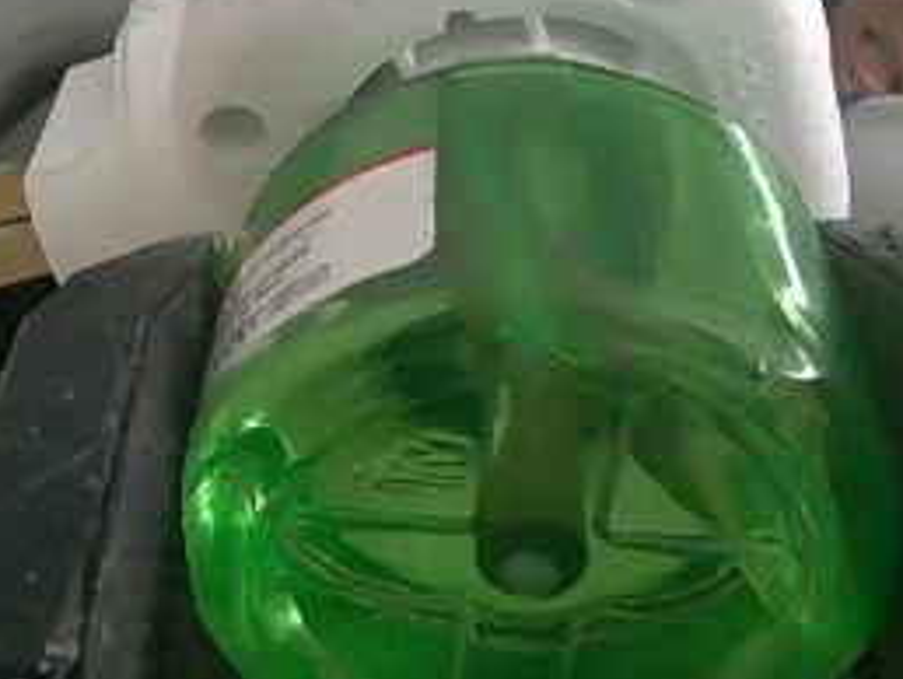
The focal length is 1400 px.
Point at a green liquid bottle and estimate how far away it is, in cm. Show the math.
Pixel: (544, 509)
Edge pixels: (201, 420), (873, 420)
Span in pixels = 873 - 201 = 672 px
Real span ~ 3.7 cm
Distance from the camera = focal length * real span / span in pixels = 1400 * 3.7 / 672 = 7.7 cm
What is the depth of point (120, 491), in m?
0.067
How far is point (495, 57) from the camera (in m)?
0.095
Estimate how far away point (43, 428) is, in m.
0.070
